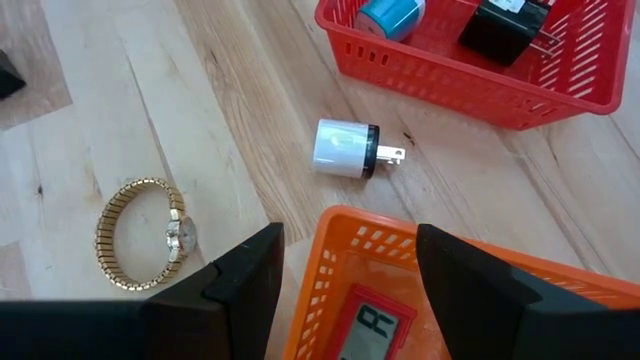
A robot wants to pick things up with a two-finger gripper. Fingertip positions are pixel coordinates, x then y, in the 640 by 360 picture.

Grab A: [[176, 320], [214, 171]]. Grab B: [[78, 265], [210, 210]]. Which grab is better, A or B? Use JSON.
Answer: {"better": "B", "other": "slips"}

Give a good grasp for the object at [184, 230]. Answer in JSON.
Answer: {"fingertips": [[120, 309], [165, 163]]}

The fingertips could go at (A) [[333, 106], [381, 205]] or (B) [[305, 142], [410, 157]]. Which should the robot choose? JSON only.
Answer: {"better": "B", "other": "blocked"}

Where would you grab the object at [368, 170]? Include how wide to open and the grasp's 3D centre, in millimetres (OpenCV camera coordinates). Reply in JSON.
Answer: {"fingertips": [[288, 145], [425, 165]], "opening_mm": 84, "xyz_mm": [23, -16, 197]}

